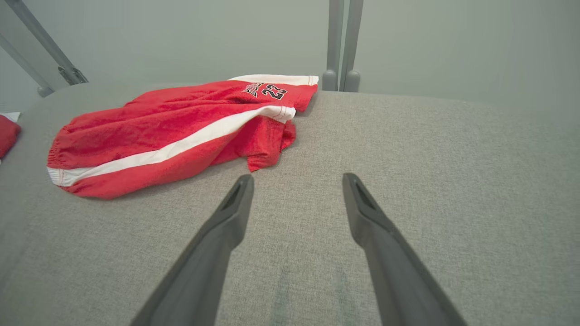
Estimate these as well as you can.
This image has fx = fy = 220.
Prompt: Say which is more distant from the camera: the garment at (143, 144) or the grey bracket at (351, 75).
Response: The grey bracket

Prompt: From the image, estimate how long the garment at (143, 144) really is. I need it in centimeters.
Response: 29.9 cm

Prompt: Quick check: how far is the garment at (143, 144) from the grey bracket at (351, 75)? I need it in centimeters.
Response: 57.2 cm

